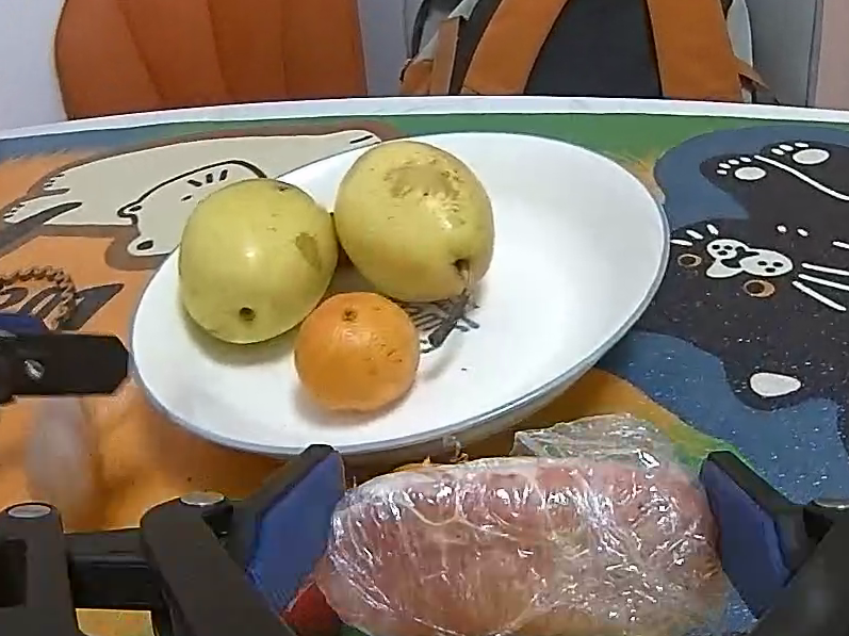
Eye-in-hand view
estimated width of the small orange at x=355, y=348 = 4 centimeters.
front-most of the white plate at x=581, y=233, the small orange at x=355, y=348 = The small orange.
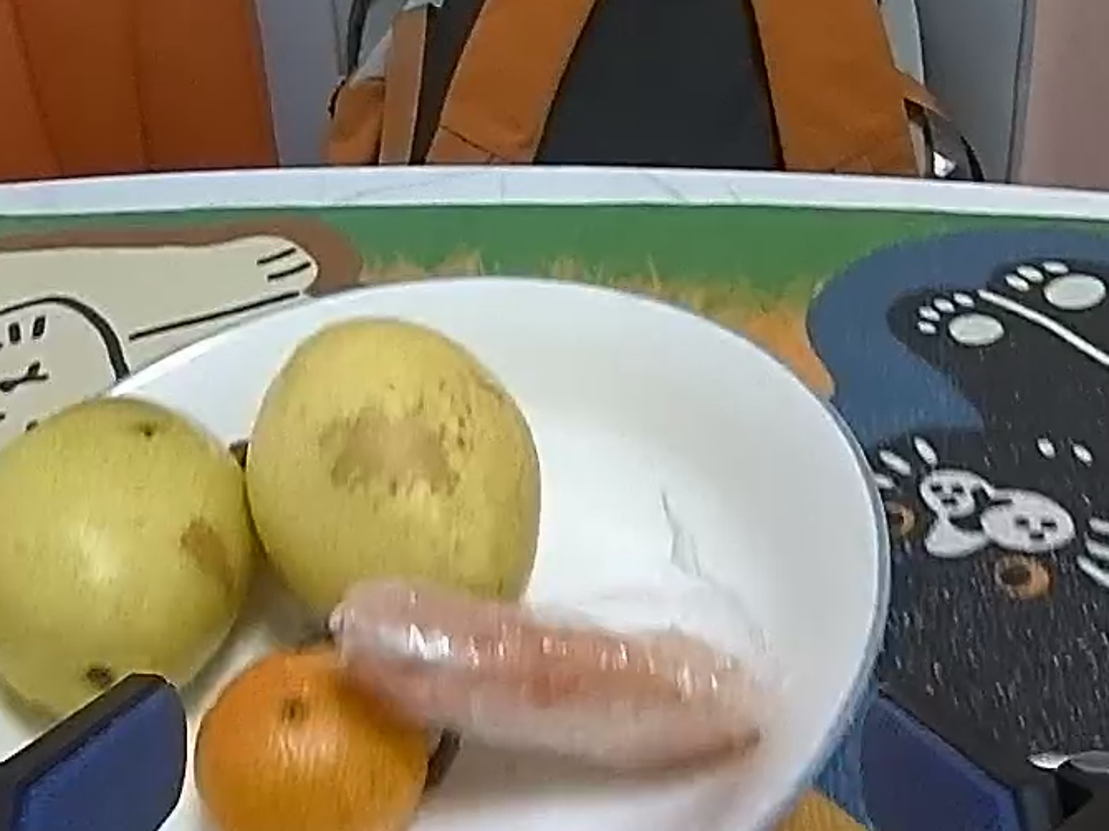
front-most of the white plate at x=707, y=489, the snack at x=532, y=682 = The snack.
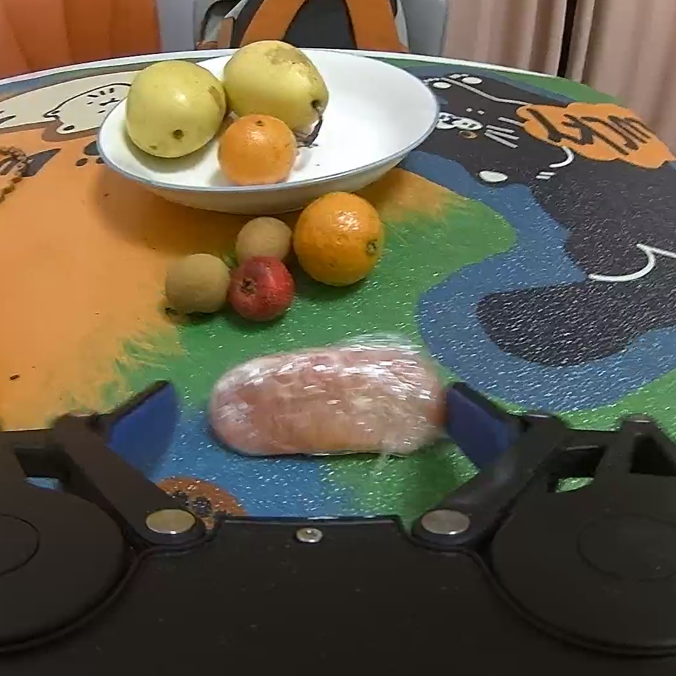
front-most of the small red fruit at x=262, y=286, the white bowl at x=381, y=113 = The small red fruit.
